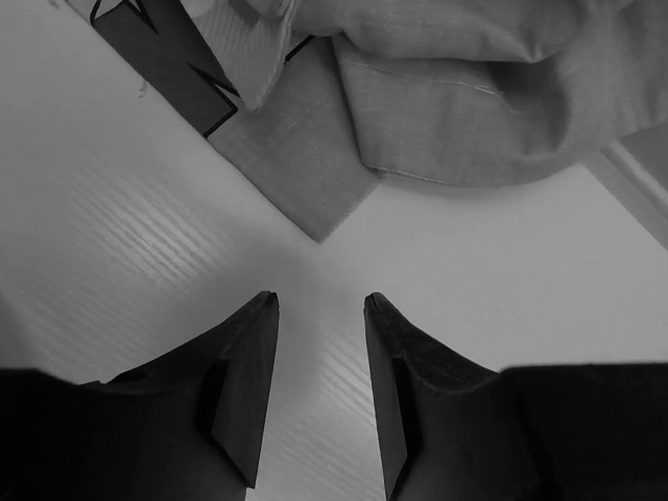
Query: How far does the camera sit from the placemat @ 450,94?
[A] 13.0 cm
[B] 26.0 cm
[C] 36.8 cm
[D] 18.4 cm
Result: D
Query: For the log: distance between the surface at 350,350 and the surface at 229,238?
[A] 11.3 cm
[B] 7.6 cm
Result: B
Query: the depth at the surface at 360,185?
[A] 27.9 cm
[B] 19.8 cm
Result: B
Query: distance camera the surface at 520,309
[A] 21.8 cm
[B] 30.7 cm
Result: A
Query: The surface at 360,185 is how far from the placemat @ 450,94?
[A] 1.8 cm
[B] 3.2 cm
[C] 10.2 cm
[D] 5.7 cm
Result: D
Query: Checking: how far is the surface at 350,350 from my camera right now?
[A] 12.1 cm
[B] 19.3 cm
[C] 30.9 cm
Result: B
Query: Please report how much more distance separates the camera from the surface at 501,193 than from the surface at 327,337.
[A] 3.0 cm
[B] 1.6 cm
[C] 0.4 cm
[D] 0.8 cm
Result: A
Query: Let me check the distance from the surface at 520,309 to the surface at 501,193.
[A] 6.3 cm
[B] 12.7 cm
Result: A
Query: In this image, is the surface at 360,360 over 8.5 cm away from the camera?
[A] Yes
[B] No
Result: A
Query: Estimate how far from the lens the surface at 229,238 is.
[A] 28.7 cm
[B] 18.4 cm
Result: B
